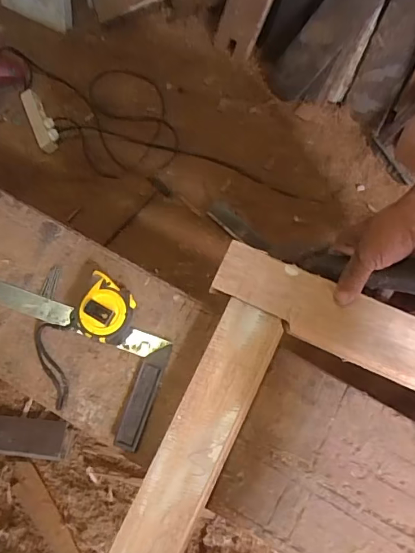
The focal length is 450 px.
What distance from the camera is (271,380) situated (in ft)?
1.73

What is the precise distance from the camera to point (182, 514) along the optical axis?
0.45 m

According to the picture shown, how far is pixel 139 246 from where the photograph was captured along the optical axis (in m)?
1.26

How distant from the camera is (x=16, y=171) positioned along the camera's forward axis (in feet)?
4.26

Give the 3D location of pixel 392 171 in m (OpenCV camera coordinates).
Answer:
(0.520, -0.294, 1.322)

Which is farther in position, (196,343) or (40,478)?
(40,478)

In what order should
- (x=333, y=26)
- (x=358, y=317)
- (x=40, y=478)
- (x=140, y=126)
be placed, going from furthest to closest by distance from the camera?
(x=140, y=126) → (x=333, y=26) → (x=40, y=478) → (x=358, y=317)

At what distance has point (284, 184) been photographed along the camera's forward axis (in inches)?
52.50

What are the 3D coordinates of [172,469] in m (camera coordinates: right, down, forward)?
(-0.038, 0.205, 0.464)

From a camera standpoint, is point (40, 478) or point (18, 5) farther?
point (18, 5)

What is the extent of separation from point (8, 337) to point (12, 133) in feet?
3.30

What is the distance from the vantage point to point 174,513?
17.85 inches

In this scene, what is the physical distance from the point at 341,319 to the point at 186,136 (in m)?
1.00

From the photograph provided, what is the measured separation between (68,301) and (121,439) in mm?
176

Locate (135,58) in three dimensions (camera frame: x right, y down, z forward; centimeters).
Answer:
(-22.9, -68.1, 141.1)

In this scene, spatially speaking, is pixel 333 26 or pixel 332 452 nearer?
pixel 332 452

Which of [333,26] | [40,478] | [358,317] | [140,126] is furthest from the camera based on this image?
[140,126]

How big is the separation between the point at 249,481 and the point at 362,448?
0.13m

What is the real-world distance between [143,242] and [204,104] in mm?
481

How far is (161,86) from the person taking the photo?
4.618 ft

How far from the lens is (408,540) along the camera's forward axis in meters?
0.49

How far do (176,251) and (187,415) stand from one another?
81.7 cm

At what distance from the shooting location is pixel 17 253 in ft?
1.79
